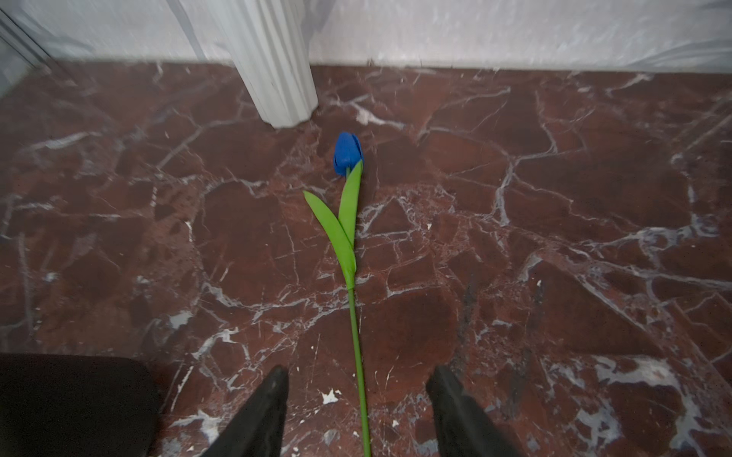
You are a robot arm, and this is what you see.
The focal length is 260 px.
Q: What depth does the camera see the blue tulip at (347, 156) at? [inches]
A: That's 10.6in.
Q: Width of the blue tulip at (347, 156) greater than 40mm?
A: no
